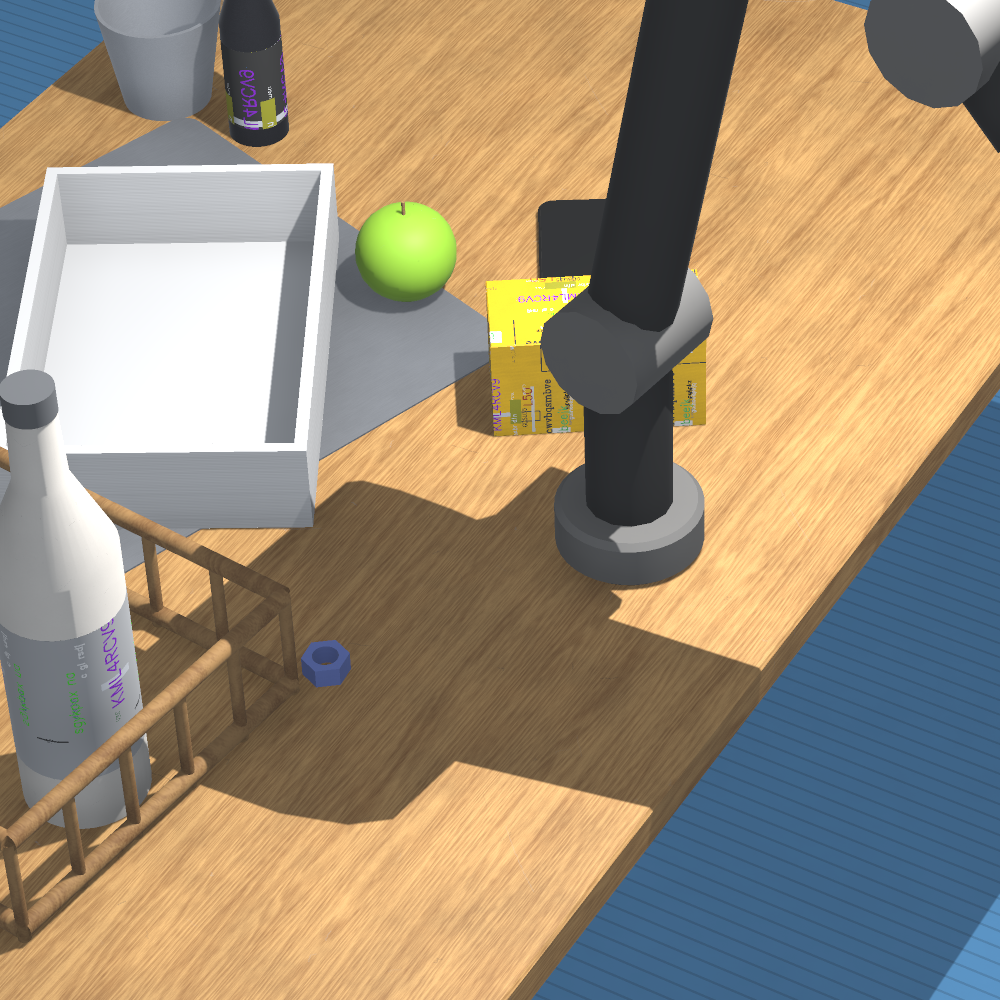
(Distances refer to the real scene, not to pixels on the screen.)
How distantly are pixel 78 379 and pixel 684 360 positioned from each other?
0.41m

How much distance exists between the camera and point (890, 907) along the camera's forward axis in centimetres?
299.8

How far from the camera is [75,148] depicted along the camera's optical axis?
2642mm

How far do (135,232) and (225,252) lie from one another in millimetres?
64

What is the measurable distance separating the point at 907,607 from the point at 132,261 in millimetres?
994

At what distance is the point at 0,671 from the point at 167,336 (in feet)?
1.07

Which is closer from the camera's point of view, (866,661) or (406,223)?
(406,223)

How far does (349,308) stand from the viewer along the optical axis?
2489mm

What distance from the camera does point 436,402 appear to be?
2.41 m

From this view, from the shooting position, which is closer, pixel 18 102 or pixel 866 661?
pixel 866 661

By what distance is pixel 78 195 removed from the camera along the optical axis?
2.52 metres

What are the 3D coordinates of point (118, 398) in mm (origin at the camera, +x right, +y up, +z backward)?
(-252, 67, -2420)

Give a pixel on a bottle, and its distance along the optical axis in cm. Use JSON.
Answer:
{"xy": [62, 614], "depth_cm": 201.9}

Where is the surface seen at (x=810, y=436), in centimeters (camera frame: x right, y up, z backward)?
(20.1, 4.1, -237.5)

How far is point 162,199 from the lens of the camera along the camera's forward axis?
2.52m

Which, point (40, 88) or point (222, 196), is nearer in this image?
point (222, 196)

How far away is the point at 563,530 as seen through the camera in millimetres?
2272

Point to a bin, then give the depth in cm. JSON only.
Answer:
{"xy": [186, 335], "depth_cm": 246.8}

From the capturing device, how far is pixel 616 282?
2.13 m
